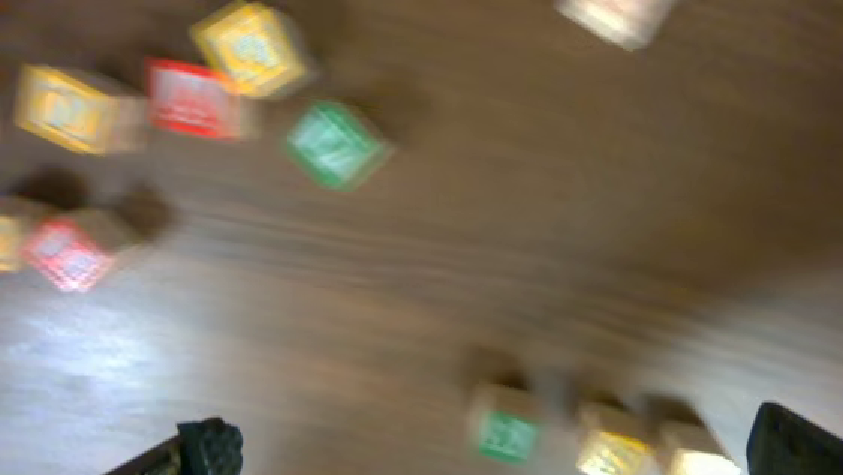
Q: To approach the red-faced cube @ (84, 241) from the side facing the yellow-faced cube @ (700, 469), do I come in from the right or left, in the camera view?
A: right
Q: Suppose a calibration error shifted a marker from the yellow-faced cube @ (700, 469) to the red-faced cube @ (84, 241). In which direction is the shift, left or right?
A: left
